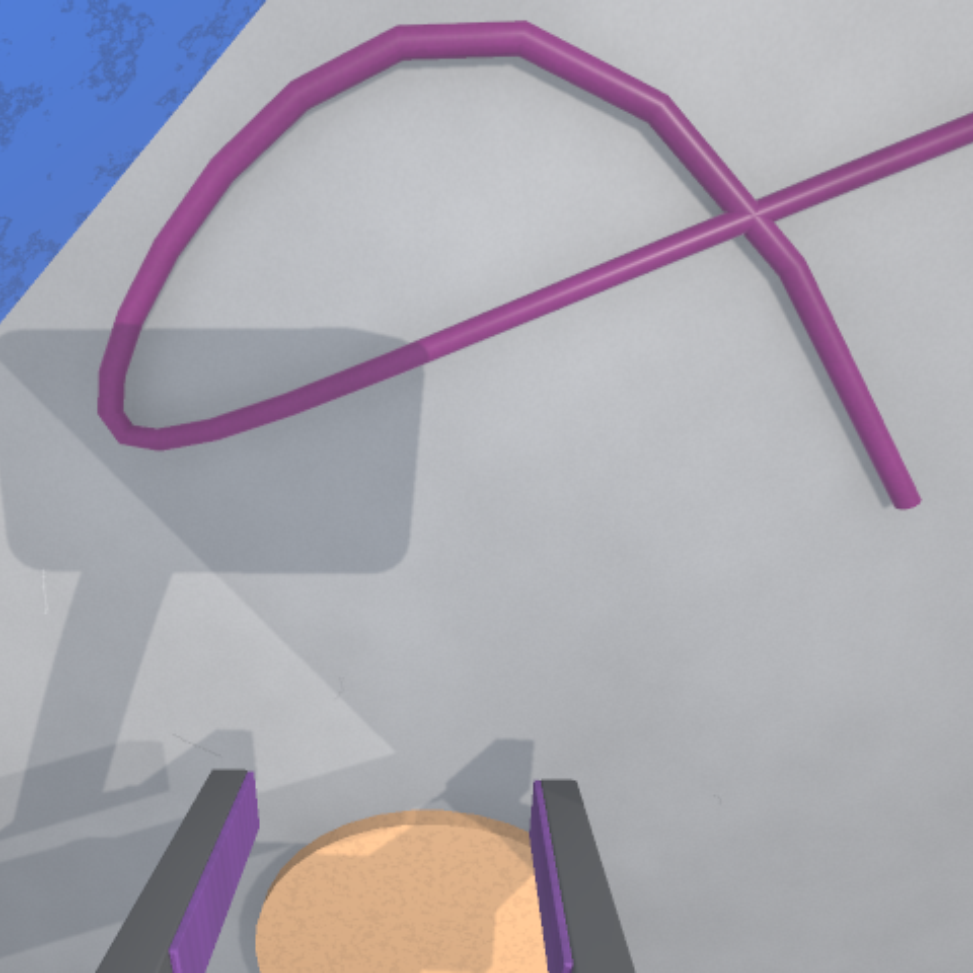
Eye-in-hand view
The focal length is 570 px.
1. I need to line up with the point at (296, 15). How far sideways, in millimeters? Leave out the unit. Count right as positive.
-13
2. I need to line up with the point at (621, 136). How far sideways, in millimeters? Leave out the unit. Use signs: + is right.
39
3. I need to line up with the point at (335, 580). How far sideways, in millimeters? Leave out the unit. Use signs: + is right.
-13
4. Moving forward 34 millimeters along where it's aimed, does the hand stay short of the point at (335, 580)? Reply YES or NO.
NO.
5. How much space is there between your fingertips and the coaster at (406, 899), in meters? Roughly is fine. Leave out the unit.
0.05
